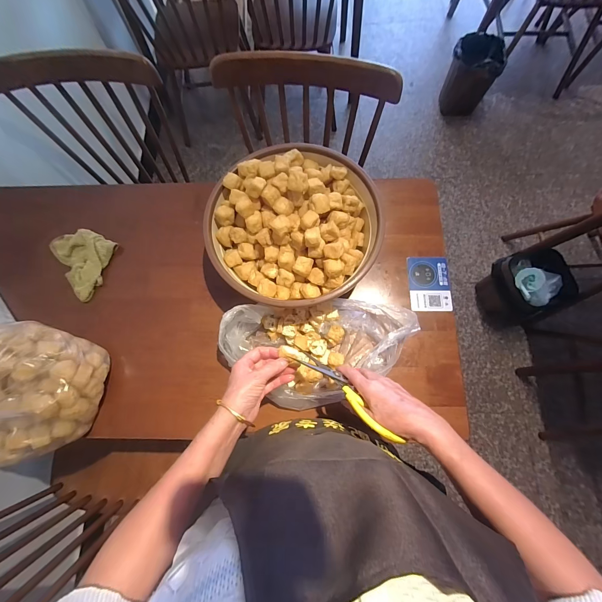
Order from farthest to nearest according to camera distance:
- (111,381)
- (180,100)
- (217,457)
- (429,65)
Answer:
(429,65)
(180,100)
(111,381)
(217,457)

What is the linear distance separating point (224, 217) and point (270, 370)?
30.8 cm

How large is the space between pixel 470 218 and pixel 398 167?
49.0 centimetres

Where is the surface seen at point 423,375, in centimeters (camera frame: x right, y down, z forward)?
(25.4, 15.4, 57.9)

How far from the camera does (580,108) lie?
1.699 m

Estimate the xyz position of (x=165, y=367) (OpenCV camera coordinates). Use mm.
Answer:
(-299, 147, 618)

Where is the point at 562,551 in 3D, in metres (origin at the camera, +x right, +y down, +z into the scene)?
(0.260, 0.249, 0.278)

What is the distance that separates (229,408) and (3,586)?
2.245 ft

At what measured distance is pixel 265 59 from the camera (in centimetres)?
65.6

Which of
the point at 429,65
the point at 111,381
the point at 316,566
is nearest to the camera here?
the point at 316,566

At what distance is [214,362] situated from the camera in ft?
1.975

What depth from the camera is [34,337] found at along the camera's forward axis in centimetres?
51.3

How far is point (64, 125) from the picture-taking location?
803 millimetres

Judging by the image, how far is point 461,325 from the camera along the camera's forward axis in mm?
1375

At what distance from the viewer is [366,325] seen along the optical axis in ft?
1.938

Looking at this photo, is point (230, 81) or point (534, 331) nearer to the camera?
point (230, 81)

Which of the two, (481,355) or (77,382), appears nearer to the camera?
(77,382)

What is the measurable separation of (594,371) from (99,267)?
5.832ft

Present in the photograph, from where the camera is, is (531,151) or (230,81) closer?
(230,81)

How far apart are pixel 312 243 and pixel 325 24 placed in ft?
4.269

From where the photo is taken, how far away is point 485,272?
1436 mm

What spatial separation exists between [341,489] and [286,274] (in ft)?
1.207

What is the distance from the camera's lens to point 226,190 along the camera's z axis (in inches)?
22.02
